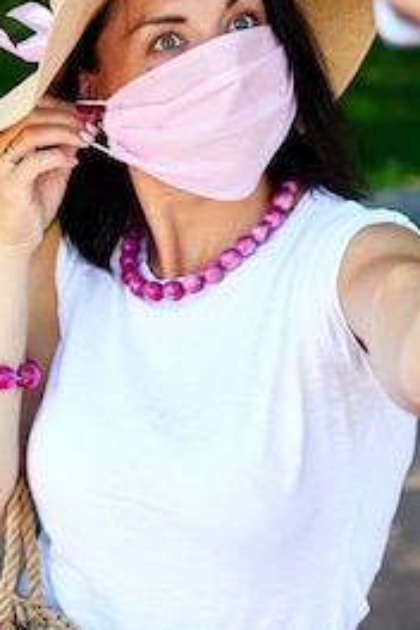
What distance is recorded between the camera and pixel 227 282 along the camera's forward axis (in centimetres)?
171

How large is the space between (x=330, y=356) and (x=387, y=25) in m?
0.72

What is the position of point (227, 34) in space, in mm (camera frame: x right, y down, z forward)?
(22, -346, 1726)

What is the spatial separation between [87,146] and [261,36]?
31cm

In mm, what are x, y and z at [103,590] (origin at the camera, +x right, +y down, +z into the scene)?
(-130, 334, 1778)

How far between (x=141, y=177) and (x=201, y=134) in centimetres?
19

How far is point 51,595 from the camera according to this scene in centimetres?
187

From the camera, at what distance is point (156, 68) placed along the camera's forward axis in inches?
66.8

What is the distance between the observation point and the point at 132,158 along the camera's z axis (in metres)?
1.74

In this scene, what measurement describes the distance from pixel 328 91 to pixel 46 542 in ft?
2.36

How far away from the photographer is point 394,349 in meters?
1.37

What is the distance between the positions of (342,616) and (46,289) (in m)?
0.58

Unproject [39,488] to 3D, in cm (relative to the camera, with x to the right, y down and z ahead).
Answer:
(-21, 21, 179)

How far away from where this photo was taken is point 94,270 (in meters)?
1.90

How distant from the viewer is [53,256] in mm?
1967

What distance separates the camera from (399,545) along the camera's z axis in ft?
14.9

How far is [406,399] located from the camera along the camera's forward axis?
52.0 inches
